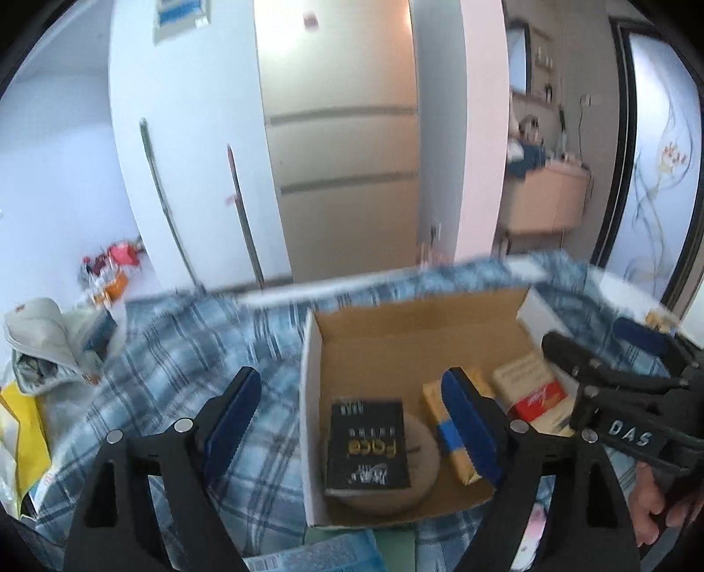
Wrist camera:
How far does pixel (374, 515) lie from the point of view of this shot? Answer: 13.3 centimetres
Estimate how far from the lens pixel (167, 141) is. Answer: 99.0 centimetres
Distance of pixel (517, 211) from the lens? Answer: 115.7 centimetres
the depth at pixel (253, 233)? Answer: 142.8 centimetres
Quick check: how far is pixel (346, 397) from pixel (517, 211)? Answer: 137.7 centimetres
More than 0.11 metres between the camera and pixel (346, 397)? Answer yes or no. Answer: Yes
